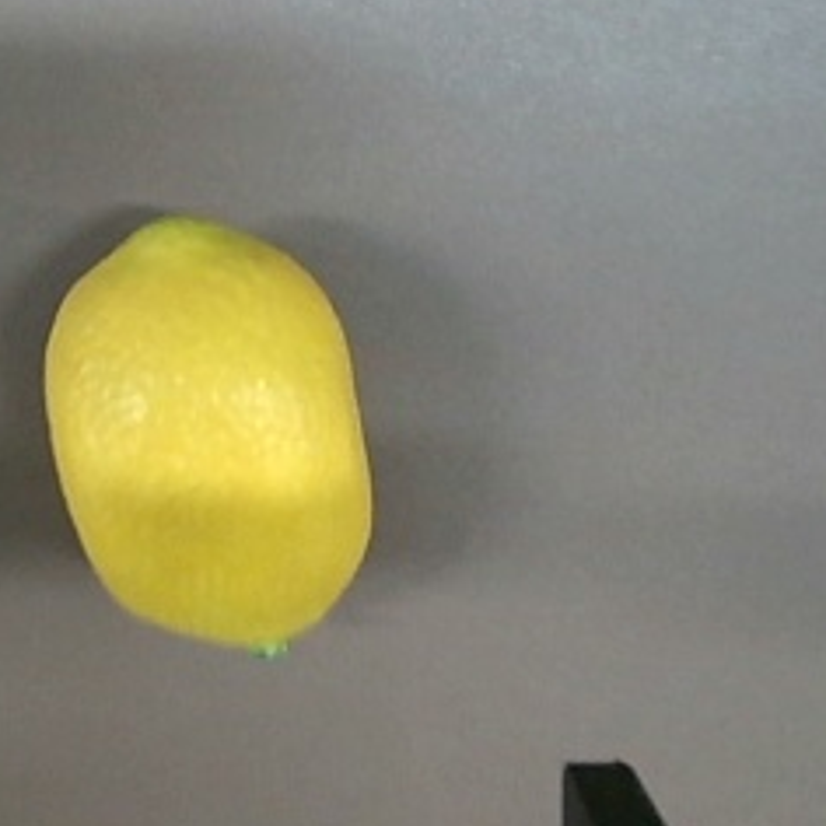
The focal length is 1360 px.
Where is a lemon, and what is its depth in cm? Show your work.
Position in the image: (208, 432)
Endpoints: (167, 217), (246, 647)
Size in the image = √((246 − 167)² + (647 − 217)²) = 437 px
Real size ≈ 8.4 cm
Distance from the camera = focal length × real size / size in the image = 1360 × 8.4 / 437 = 26.1 cm
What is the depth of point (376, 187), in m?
0.29
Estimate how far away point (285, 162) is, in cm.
28.8
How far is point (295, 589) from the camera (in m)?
0.26
